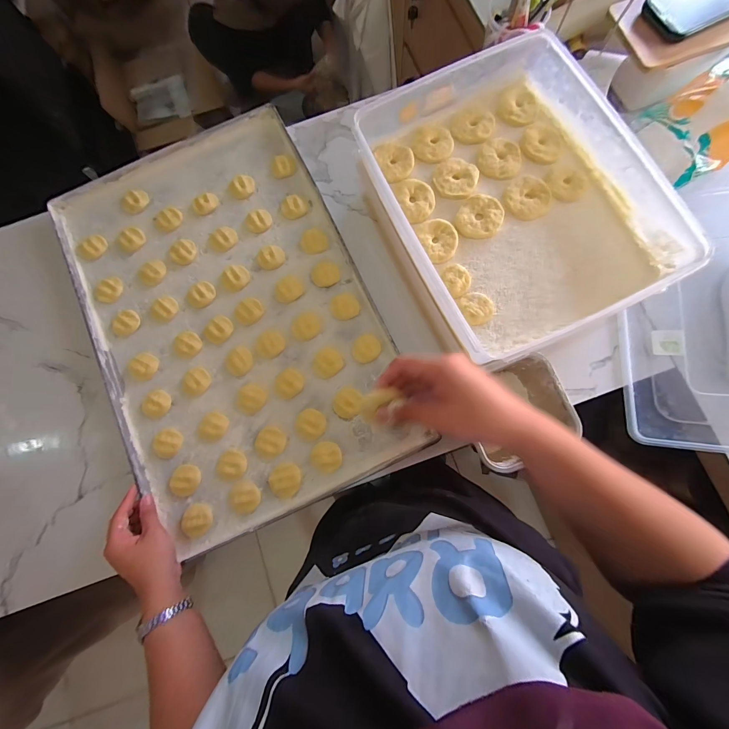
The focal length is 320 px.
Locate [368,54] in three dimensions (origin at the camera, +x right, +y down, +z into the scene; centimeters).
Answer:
(1.2, -88.2, 91.2)

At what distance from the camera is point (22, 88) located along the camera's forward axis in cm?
93.7

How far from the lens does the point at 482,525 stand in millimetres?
352

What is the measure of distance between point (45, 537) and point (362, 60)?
1310mm

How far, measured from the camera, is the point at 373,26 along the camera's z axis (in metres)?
0.868

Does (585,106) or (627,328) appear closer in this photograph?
(585,106)

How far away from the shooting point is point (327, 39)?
1.247 meters

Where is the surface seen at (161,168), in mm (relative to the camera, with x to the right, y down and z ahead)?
(-325, -313, 513)

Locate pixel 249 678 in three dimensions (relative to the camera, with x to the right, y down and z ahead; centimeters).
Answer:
(-7.0, 19.1, 19.5)

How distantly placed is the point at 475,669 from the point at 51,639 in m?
0.902

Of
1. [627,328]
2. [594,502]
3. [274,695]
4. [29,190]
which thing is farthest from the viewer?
[29,190]

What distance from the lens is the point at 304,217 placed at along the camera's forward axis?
1.687ft

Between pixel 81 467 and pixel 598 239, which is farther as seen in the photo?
pixel 81 467

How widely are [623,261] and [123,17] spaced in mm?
2057

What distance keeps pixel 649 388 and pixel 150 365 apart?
2.355 ft

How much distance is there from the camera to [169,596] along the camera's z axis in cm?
38.3

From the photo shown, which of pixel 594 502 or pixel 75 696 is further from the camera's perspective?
pixel 75 696

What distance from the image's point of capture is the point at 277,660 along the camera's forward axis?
199 mm

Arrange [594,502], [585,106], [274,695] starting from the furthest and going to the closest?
1. [585,106]
2. [594,502]
3. [274,695]

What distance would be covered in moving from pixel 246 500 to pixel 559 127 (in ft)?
2.199

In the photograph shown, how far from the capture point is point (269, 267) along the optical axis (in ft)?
1.653

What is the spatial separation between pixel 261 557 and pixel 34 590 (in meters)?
0.854

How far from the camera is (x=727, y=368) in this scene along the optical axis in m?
0.436
